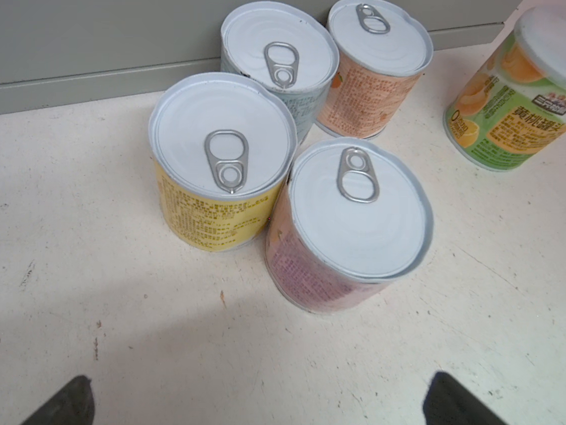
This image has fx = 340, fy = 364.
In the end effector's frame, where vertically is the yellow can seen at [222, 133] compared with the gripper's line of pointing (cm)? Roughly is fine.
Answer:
4 cm up
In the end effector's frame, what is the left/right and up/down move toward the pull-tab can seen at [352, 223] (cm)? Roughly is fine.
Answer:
5 cm right, 1 cm up
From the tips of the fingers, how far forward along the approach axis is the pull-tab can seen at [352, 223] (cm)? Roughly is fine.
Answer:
About 8 cm
